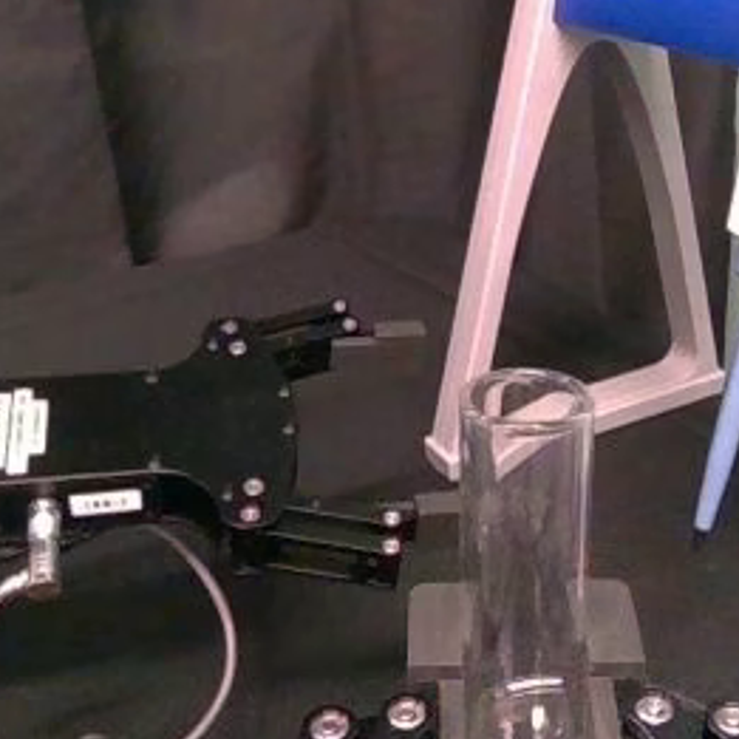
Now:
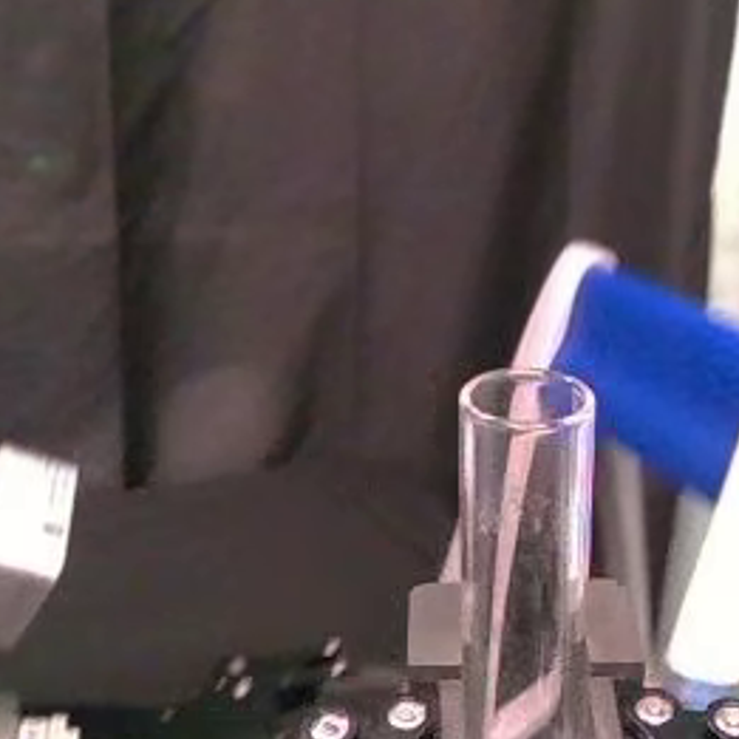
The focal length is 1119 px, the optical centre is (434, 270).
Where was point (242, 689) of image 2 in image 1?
[237, 349]
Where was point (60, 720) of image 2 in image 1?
[27, 390]
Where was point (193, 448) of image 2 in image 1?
[201, 221]
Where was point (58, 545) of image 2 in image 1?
out of view
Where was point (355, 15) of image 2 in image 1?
out of view
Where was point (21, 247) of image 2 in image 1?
out of view
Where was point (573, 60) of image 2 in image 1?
out of view
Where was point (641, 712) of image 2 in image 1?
on the gripper
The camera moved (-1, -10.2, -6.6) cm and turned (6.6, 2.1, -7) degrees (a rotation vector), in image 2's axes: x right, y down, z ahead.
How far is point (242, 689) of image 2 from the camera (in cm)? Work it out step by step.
In image 1: (237, 349)
Lens distortion: small
Without the rotation = (237, 349) rotated by (-6.6, -2.1, 7) degrees = (175, 453)
Parallax in y = 453 − 689 = -236 px
Pixels from centre = 453 − 270 = 183 px
Depth = (focal length × move down − pixels from centre × move ahead) ÷ parallax = (1119 × (-10.2) − 183 × (-6.6)) ÷ (-236) = (-11413.8 − (-1207.8)) ÷ (-236) = -10206 ÷ (-236) = 43.2 cm
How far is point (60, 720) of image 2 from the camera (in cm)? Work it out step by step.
In image 1: (27, 390)
Lens distortion: small
Without the rotation = (27, 390) rotated by (-6.6, -2.1, 7) degrees = (-47, 470)
Parallax in y = 470 − 720 = -250 px
Pixels from centre = 470 − 270 = 200 px
Depth = (focal length × move down − pixels from centre × move ahead) ÷ parallax = (1119 × (-10.2) − 200 × (-6.6)) ÷ (-250) = (-11413.8 − (-1320)) ÷ (-250) = -10093.8 ÷ (-250) = 40.4 cm
